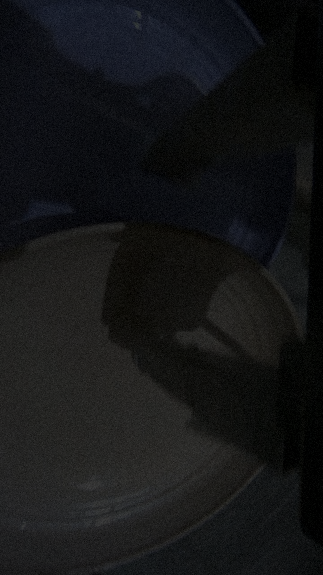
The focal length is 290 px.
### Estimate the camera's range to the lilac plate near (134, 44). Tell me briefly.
Maybe 15.5 cm.

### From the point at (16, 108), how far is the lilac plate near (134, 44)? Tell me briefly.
Roughly 7.3 cm.

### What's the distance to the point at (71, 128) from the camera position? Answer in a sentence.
The depth is 15.3 cm.

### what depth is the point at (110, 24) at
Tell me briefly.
Around 14.9 cm.

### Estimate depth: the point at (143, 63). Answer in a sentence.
I'd estimate 15.6 cm.

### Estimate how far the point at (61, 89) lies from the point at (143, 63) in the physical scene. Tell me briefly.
Around 4.8 cm, point to point.

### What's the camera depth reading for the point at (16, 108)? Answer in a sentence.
I'd estimate 14.1 cm.

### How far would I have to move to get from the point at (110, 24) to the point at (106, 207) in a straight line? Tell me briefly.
Just about 9.4 cm.

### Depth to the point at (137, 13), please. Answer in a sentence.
I'd say 14.8 cm.

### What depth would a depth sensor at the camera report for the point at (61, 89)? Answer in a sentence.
It's about 14.9 cm away.

